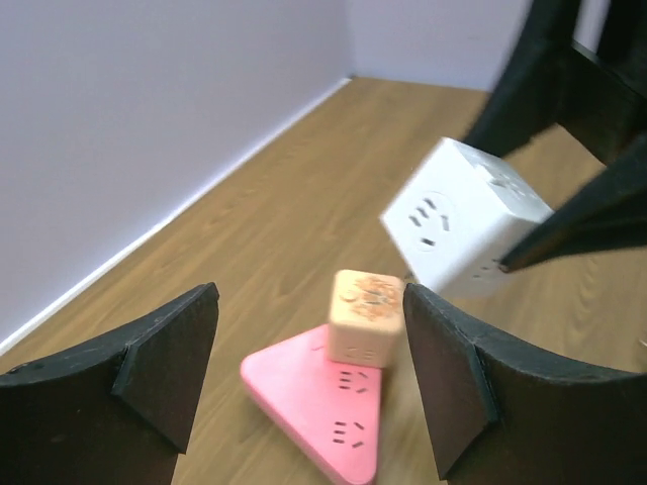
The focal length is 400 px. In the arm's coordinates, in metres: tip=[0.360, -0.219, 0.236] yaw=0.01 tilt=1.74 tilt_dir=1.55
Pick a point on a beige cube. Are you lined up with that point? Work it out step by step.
Beige cube: at (365, 317)
Spot straight below the gripper: (366, 471)
Offset right in the image ~ 0.013 m
Offset up in the image ~ 0.083 m
Image right, in the arm's axes = (cos(yaw), sin(yaw)) = (cos(0.01), sin(0.01)) = (1.000, 0.010)
Image up, in the arm's axes = (-sin(yaw), cos(yaw)) = (-0.010, 1.000)
Move = offset right * image right + offset up * image up = 0.013 * (1.000, 0.010) + 0.083 * (-0.010, 1.000) = (0.012, 0.083) m
New position = tip + move = (0.360, -0.219) + (0.012, 0.083) = (0.372, -0.136) m
Length of the move = sqrt(0.012**2 + 0.083**2) = 0.084 m
Lined up (within 0.02 m)? 0.084 >= 0.02, so no
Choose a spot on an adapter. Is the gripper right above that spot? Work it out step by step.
Adapter: at (466, 206)
Spot straight below the gripper: (366, 471)
Offset right in the image ~ 0.070 m
Offset up in the image ~ 0.048 m
Image right, in the arm's axes = (cos(yaw), sin(yaw)) = (cos(0.01), sin(0.01)) = (1.000, 0.010)
Image up, in the arm's axes = (-sin(yaw), cos(yaw)) = (-0.010, 1.000)
Move = offset right * image right + offset up * image up = 0.070 * (1.000, 0.010) + 0.048 * (-0.010, 1.000) = (0.070, 0.049) m
New position = tip + move = (0.360, -0.219) + (0.070, 0.049) = (0.430, -0.170) m
Length of the move = sqrt(0.070**2 + 0.049**2) = 0.085 m
Lined up (within 0.02 m)? 0.085 >= 0.02, so no
